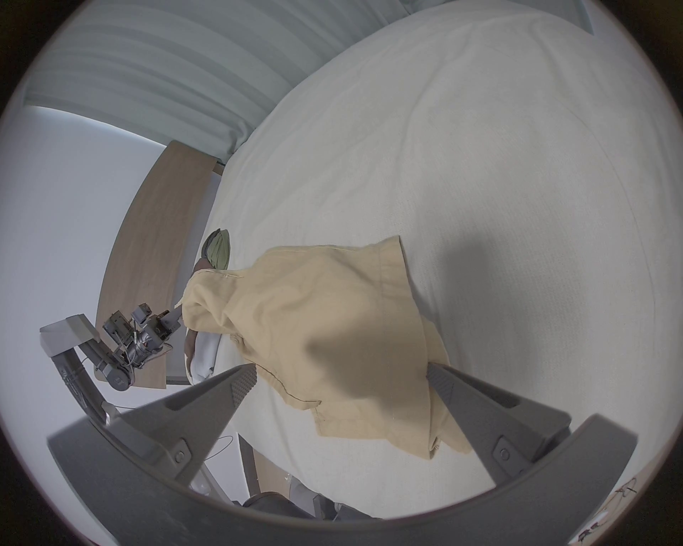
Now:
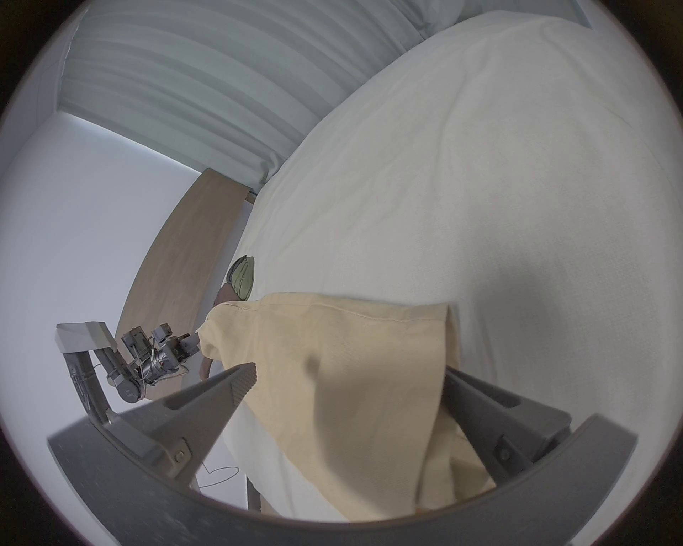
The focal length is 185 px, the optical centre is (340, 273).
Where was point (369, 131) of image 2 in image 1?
[342, 106]
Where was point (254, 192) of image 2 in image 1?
[222, 162]
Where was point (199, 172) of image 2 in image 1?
[164, 145]
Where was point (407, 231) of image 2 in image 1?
[372, 205]
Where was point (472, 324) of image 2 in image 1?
[421, 278]
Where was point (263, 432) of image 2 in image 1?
[255, 391]
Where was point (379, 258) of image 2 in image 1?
[349, 227]
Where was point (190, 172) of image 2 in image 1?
[156, 146]
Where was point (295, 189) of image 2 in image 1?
[267, 160]
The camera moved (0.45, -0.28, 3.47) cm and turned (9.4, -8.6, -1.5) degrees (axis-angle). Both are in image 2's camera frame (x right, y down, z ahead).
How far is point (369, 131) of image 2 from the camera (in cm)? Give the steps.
Same point in image 1: (342, 106)
Lens distortion: too large to triangulate
Depth by eye ≈ 32.8 cm
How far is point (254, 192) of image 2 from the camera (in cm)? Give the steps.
Same point in image 1: (222, 162)
Lens distortion: too large to triangulate
Depth by eye ≈ 131.1 cm
